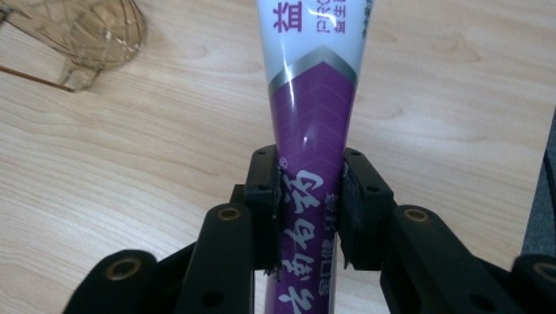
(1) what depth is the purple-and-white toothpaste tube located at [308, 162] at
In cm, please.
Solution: ~8.4 centimeters
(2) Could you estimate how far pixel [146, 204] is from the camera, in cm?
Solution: ~22.3 centimeters
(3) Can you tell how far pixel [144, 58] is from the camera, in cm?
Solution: ~24.3 centimeters
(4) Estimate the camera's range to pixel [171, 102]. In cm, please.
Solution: ~23.5 centimeters
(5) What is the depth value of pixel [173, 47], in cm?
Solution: ~24.3 centimeters
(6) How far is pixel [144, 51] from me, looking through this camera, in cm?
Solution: ~24.4 centimeters
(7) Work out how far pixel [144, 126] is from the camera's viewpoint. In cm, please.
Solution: ~23.3 centimeters
